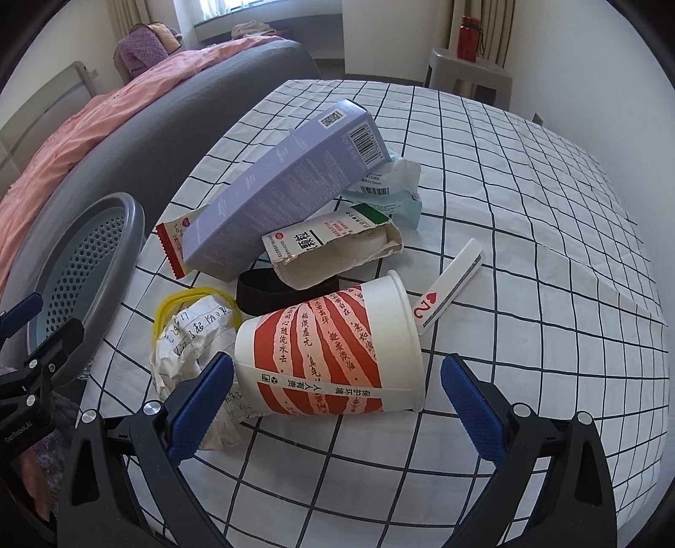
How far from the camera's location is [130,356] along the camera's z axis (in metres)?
0.153

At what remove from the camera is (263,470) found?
0.122 meters

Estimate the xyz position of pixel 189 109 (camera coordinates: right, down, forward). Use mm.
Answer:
(-346, -402, 428)

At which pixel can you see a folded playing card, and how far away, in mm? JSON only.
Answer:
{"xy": [451, 291], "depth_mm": 163}

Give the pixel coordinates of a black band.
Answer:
(270, 286)

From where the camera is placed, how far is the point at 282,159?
13.6cm

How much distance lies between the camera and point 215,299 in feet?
0.460

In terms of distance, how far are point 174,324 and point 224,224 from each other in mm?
66

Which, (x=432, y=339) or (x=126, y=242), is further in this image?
(x=126, y=242)

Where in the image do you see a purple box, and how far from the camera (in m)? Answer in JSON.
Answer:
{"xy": [286, 184], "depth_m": 0.140}

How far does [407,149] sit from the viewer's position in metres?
0.261

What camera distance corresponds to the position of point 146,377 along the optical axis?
0.148 meters

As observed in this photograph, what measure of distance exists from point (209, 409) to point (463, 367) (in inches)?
4.02

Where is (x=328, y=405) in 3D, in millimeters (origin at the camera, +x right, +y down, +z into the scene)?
(-4, 53, 103)

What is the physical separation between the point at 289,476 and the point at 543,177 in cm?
41.7

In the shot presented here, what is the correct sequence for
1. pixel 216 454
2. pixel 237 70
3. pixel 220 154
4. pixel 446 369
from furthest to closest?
pixel 237 70 → pixel 220 154 → pixel 216 454 → pixel 446 369

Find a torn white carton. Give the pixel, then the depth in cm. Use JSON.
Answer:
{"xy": [333, 249], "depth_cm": 15.4}

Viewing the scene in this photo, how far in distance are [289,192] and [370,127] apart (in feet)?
0.202

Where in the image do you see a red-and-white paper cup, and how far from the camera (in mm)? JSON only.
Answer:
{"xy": [333, 354], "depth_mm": 99}

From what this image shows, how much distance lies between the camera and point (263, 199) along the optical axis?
142 millimetres

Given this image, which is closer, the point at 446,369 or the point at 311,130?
the point at 446,369

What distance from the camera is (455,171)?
0.787 feet
